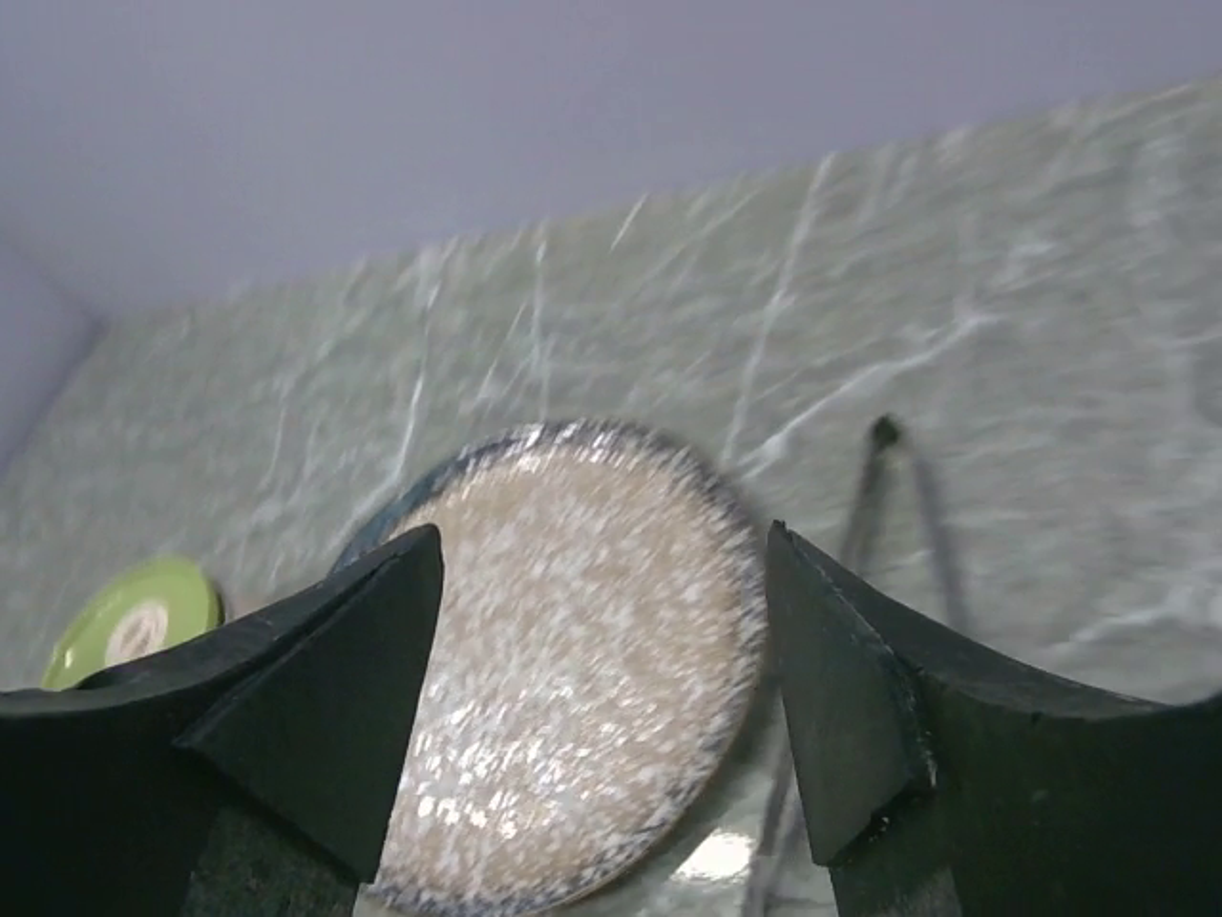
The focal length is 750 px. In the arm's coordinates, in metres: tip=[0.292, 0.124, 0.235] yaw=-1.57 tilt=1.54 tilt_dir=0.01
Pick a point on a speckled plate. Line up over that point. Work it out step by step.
Speckled plate: at (596, 660)
Going straight down, the gripper lands at: (800, 808)
Offset right in the picture ≈ -0.092 m
Offset up in the picture ≈ 0.076 m
Picture right, in the arm's axes = (cos(yaw), sin(yaw)) = (cos(-1.57), sin(-1.57)) = (0.001, -1.000)
Picture up, in the arm's axes = (-sin(yaw), cos(yaw)) = (1.000, 0.001)
Move = offset right × picture right + offset up × picture up = -0.092 × (0.001, -1.000) + 0.076 × (1.000, 0.001) = (0.076, 0.092) m
Goal = tip + move = (0.292, 0.124) + (0.076, 0.092) = (0.368, 0.216) m
Length of the move = √(0.076² + 0.092²) = 0.119 m
Already lined up (within 0.02 m)? 0.119 ≥ 0.02, so no
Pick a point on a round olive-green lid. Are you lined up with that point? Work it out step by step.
Round olive-green lid: at (155, 606)
Going straight down, the gripper lands at: (800, 808)
Offset right in the picture ≈ -0.334 m
Offset up in the picture ≈ 0.112 m
Picture right, in the arm's axes = (cos(yaw), sin(yaw)) = (cos(-1.57), sin(-1.57)) = (0.001, -1.000)
Picture up, in the arm's axes = (-sin(yaw), cos(yaw)) = (1.000, 0.001)
Move = offset right × picture right + offset up × picture up = -0.334 × (0.001, -1.000) + 0.112 × (1.000, 0.001) = (0.112, 0.334) m
Goal = tip + move = (0.292, 0.124) + (0.112, 0.334) = (0.404, 0.458) m
Length of the move = √(0.112² + 0.334²) = 0.352 m
Lined up (within 0.02 m)? 0.352 ≥ 0.02, so no
